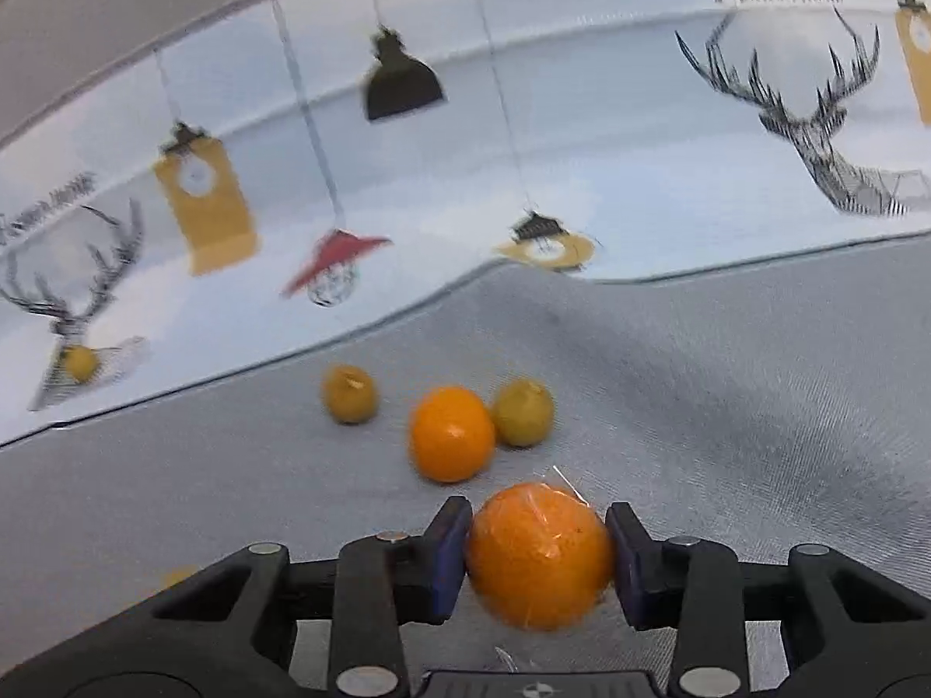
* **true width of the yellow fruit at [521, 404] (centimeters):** 2.4
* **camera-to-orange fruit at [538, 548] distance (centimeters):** 11.3
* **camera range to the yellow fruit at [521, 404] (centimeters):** 22.7
